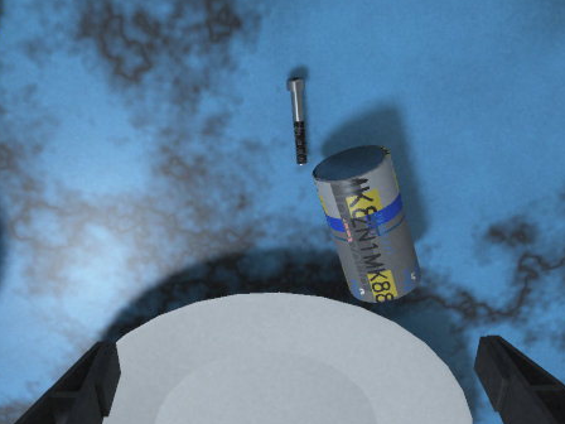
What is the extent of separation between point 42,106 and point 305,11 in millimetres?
117

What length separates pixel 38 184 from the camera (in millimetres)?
254

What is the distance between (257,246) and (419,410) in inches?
4.98

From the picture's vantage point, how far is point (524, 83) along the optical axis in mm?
248

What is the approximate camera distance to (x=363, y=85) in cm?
24.4

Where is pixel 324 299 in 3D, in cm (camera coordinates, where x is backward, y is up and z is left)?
(-26.3, -4.0, -1.9)

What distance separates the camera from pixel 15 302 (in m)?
0.279

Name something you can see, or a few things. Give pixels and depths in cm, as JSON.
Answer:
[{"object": "battery", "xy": [368, 222], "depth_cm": 23.4}, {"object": "plate", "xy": [279, 422], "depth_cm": 31.6}, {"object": "bolt", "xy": [298, 116], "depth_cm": 24.2}]

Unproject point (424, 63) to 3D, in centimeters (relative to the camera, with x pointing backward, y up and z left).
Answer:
(-24.2, 6.1, -5.8)

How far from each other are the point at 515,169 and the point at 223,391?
0.183 metres

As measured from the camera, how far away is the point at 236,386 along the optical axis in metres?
0.304

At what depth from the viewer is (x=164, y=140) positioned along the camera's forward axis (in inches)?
9.80

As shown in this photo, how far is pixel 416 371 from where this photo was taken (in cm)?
29.0

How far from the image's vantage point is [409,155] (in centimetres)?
25.9
